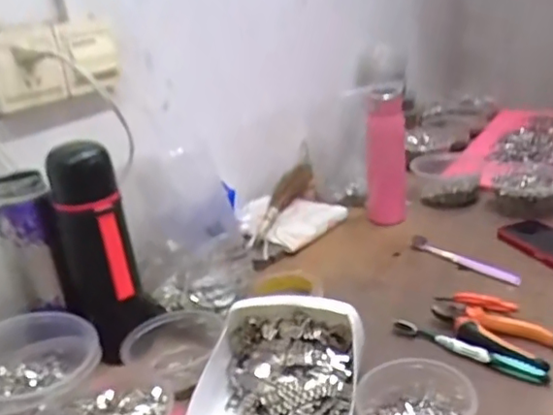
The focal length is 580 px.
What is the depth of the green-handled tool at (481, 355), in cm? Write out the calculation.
Edges: (392, 325), (549, 380)
True size across the line of sight ≈ 18.5 cm
Size in pixels = √((549 − 392)² + (380 − 325)²) = 166 px
Distance from the camera = focal length × true size ÷ size in pixels = 580 × 18.5 ÷ 166 = 64.6 cm
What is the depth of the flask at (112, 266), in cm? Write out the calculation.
Edges: (47, 154), (121, 362)
True size across the line of sight ≈ 24.1 cm
Size in pixels = √((121 − 47)² + (362 − 154)²) = 221 px
Distance from the camera = focal length × true size ÷ size in pixels = 580 × 24.1 ÷ 221 = 63.2 cm
